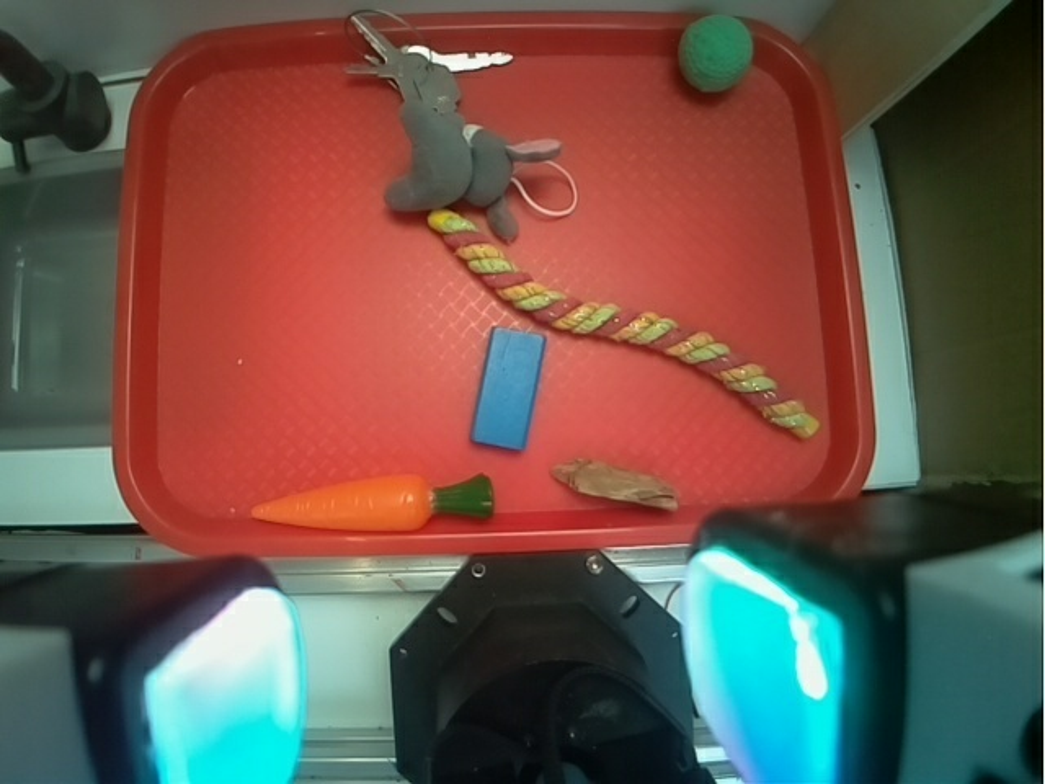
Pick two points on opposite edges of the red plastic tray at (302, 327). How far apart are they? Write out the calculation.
Real size ≈ 43.8 cm
Opposite edges: (119, 295), (857, 270)
Size in pixels = sqrt((857 - 119)^2 + (295 - 270)^2) = 738 px
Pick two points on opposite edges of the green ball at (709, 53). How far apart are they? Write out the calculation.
Real size ≈ 4.4 cm
Opposite edges: (680, 53), (751, 53)
Size in pixels = 751 - 680 = 71 px
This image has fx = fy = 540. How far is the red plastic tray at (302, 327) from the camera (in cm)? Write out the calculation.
Depth = focal length * real size / size in pixels = 540 * 43.8 / 738 = 32.0 cm
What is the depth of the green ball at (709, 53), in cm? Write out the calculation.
Depth = focal length * real size / size in pixels = 540 * 4.4 / 71 = 33.5 cm
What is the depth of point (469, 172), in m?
0.301
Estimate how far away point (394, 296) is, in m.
0.322
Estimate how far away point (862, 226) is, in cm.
33.2
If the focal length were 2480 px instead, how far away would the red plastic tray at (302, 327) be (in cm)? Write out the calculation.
Depth = focal length * real size / size in pixels = 2480 * 43.8 / 738 = 147.2 cm
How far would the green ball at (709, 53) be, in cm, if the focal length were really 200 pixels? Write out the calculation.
Depth = focal length * real size / size in pixels = 200 * 4.4 / 71 = 12.4 cm
